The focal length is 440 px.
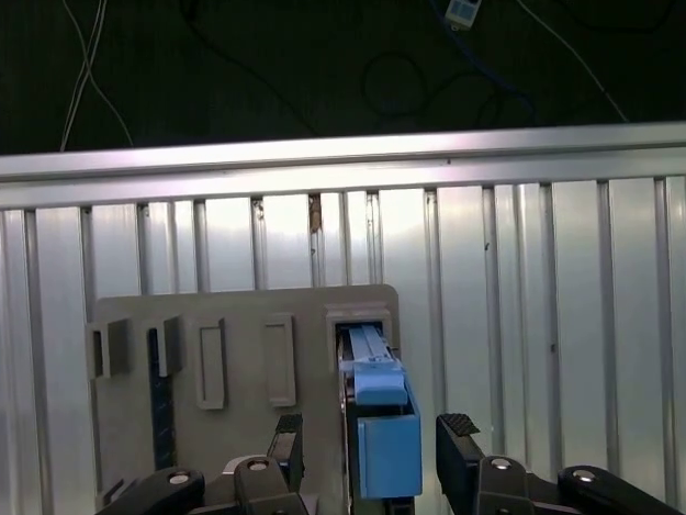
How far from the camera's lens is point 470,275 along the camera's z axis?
0.981 ft

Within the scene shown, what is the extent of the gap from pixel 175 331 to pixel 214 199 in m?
0.092

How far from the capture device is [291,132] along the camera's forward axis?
113.9 centimetres

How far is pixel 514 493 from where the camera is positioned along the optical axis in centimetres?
9.6

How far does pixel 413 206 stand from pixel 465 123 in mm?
927

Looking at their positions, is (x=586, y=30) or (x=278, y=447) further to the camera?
(x=586, y=30)

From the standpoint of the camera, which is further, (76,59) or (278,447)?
(76,59)

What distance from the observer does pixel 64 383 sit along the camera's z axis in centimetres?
30.0

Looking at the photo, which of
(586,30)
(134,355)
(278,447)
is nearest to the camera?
(278,447)

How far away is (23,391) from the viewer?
0.300m

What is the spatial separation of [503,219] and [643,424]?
0.565 feet

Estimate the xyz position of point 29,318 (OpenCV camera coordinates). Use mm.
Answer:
(-219, 43, 300)

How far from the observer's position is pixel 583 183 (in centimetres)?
29.8

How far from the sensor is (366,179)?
11.78 inches

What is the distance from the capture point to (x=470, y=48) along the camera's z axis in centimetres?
112.3

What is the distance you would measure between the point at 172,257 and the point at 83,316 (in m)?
0.074

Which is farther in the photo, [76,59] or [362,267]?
[76,59]

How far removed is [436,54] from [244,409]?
1.086 meters

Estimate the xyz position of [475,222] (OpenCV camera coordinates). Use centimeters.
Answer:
(9.1, -2.4, 29.9)

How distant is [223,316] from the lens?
0.954ft

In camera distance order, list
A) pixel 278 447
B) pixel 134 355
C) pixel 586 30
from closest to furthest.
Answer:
pixel 278 447 < pixel 134 355 < pixel 586 30

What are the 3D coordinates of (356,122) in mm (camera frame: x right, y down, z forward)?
(34, -350, 1134)

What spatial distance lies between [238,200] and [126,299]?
0.330ft
